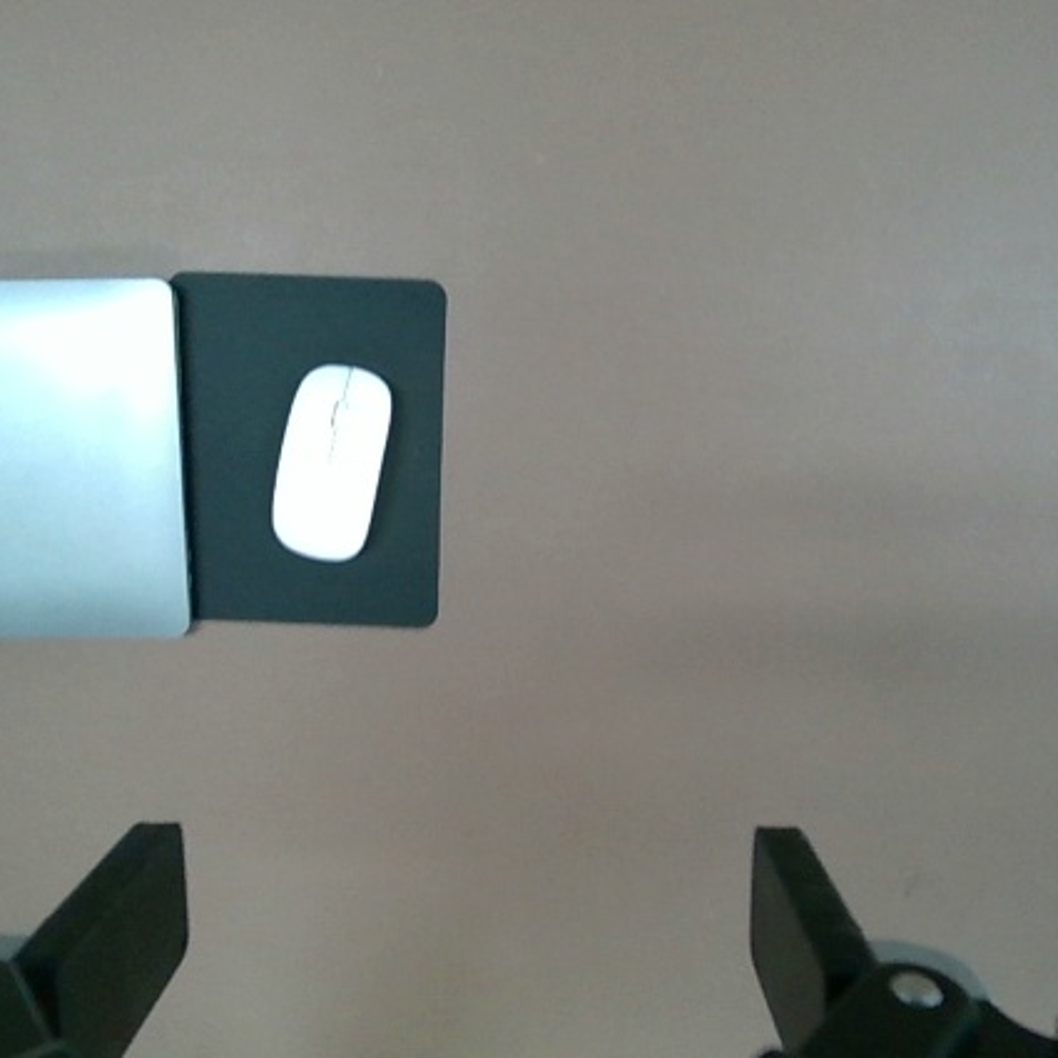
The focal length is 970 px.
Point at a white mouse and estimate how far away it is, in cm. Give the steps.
Pixel: (334, 439)
Edges: (312, 559), (348, 366)
Span in the image = sqrt((348 - 312)**2 + (559 - 366)**2) = 196 px
Actual span ~ 11.6 cm
Depth = focal length * actual span / span in the image = 970 * 11.6 / 196 = 57.4 cm
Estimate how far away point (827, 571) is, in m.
0.587
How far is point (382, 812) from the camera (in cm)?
60.6
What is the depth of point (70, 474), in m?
0.564
